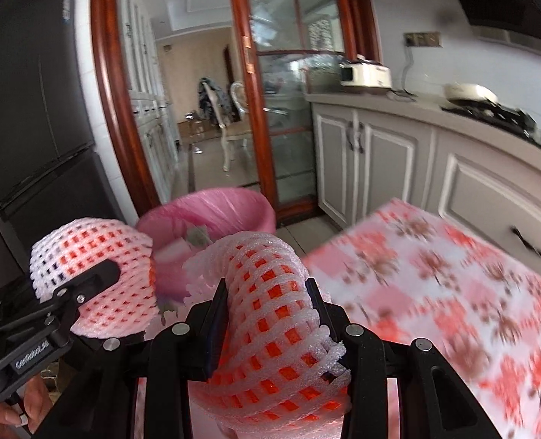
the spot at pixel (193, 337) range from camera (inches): 2.9
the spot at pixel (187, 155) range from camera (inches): 143.2
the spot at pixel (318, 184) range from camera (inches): 53.9
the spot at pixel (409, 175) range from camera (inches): 26.3
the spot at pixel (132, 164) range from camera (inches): 41.4
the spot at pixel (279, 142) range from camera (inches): 54.0
